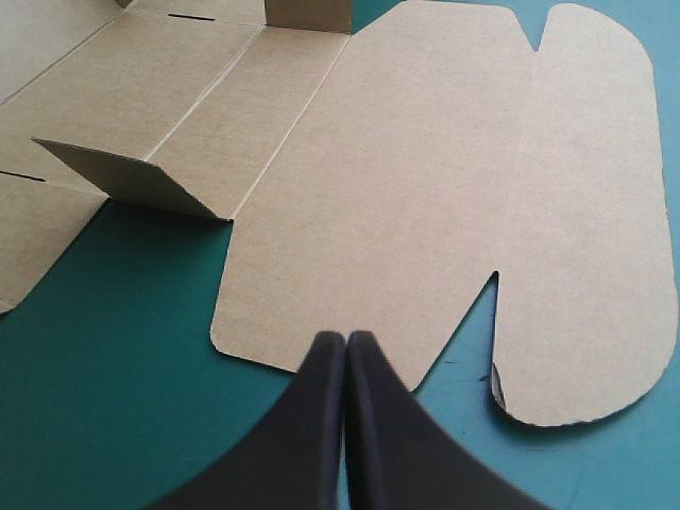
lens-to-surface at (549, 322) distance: 30.0 cm
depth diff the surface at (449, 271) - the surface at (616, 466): 7.8 cm
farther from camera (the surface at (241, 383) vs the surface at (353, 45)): the surface at (353, 45)
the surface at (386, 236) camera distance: 34.8 cm
